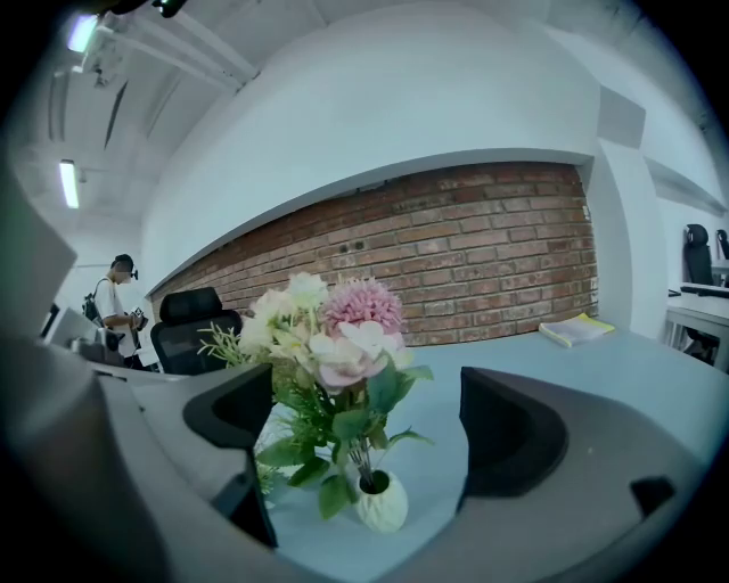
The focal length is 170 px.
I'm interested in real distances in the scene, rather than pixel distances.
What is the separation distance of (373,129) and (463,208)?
1.456 ft

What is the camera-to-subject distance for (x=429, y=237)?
0.609 m

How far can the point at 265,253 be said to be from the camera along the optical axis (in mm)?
862

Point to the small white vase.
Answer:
(382, 502)

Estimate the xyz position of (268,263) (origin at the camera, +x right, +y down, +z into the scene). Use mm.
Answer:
(-508, -123, 864)

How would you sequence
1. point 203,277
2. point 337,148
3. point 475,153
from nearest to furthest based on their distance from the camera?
point 475,153 < point 337,148 < point 203,277

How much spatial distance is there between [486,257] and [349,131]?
702 mm

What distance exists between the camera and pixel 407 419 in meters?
0.303

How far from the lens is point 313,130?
22.24 inches

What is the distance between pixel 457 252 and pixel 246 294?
1.136 m

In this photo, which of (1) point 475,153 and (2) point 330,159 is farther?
(2) point 330,159

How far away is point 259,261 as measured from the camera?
88.6cm

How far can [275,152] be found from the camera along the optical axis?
63.3 cm

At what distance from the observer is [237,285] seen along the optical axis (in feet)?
3.184

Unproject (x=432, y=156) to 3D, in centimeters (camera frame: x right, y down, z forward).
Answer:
(22.8, -42.0, 45.7)

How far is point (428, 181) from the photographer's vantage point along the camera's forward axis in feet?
1.920

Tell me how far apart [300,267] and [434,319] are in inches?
25.21
